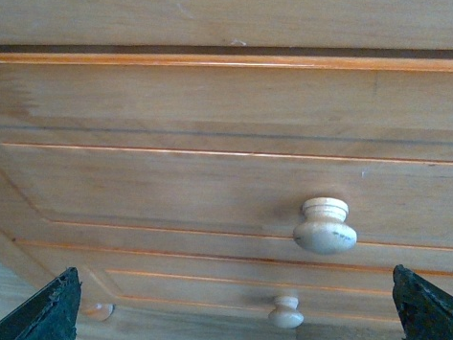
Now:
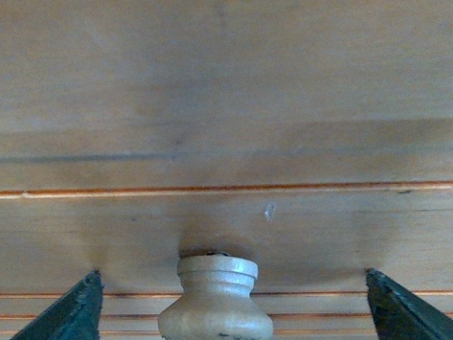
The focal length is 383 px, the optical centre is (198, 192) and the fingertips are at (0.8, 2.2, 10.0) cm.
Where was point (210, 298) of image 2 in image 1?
[325, 218]
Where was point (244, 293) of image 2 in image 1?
[342, 219]
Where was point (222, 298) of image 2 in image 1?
[332, 218]
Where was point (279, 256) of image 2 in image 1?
[361, 203]
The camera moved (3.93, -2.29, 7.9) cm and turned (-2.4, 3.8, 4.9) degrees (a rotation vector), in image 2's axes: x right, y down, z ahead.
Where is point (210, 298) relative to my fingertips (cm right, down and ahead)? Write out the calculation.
In image 1: (325, 218)
Lens distortion: small
Without the rotation = (325, 218) rotated by (2.4, -3.8, -4.9) degrees = (298, 192)
Parallax in y = 192 - 298 = -106 px
Pixels from centre = 192 - 192 = 0 px
Depth = (focal length * move down - pixels from centre * move ahead) / parallax = (383 * (-2.29) - 0 * 7.9) / (-106) = (-877.07 - 0) / (-106) = -877.07 / (-106) = 8.3 cm
Right of the camera = (x - centre x) * depth / focal length = (210 - 198) * 8.3 / 383 = 0.3 cm
Down from the camera = (y - centre y) * depth / focal length = (298 - 192) * 8.3 / 383 = 2.3 cm
Offset = (right, down, depth) - fingertips = (0.3, 2.3, 8.3) - (0.8, 2.2, 10.0) = (-0.5, 0.1, -1.7) cm
Between the fingers? yes
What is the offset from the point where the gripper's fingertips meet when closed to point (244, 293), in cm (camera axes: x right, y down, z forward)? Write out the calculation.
In image 1: (342, 219)
Lens distortion: small
Without the rotation = (342, 219) rotated by (2.4, -3.8, -4.9) degrees = (315, 191)
Parallax in y = 191 - 293 = -102 px
Pixels from centre = 191 - 192 = -1 px
Depth = (focal length * move down - pixels from centre * move ahead) / parallax = (383 * (-2.29) - (-1) * 7.9) / (-102) = (-877.07 - (-7.9)) / (-102) = -869.17 / (-102) = 8.5 cm
Right of the camera = (x - centre x) * depth / focal length = (244 - 198) * 8.5 / 383 = 1.0 cm
Down from the camera = (y - centre y) * depth / focal length = (293 - 192) * 8.5 / 383 = 2.2 cm
Offset = (right, down, depth) - fingertips = (1.0, 2.2, 8.5) - (0.8, 2.2, 10.0) = (0.2, 0.0, -1.5) cm
Between the fingers? yes
